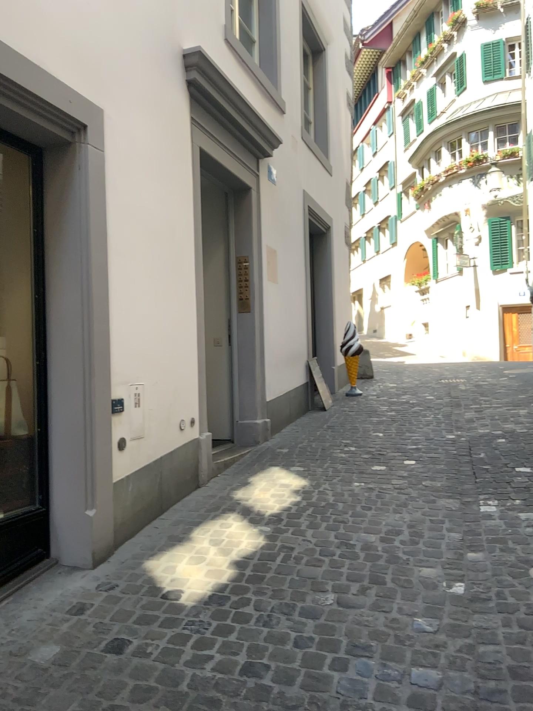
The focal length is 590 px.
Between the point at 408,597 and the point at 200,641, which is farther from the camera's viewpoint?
the point at 408,597

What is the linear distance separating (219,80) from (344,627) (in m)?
3.85

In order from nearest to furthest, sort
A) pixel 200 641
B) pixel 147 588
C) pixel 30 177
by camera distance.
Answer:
pixel 200 641
pixel 147 588
pixel 30 177

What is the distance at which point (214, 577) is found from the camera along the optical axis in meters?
2.67

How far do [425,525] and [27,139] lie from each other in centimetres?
288

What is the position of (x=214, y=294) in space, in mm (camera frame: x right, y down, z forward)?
(-448, -490, 4930)

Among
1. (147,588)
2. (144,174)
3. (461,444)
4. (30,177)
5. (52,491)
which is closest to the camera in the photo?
(147,588)

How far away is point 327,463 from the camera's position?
4445mm

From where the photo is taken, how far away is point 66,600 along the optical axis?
2.53 m

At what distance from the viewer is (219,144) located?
4660 mm

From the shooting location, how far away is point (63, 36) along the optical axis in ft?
9.18

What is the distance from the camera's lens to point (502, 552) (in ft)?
9.20

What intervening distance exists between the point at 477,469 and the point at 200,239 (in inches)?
101

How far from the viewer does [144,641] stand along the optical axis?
219 cm

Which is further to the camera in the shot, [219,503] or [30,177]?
[219,503]

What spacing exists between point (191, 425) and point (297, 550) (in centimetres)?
141

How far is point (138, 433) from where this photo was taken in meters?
3.34

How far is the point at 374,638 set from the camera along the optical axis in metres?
2.16

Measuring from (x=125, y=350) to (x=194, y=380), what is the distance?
0.99 meters

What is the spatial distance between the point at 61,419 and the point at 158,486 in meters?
0.88

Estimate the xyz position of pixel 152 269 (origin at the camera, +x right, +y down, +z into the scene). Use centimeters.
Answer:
(-69, -50, 354)

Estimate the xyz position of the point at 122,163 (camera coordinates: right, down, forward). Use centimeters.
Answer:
(-80, -104, 325)
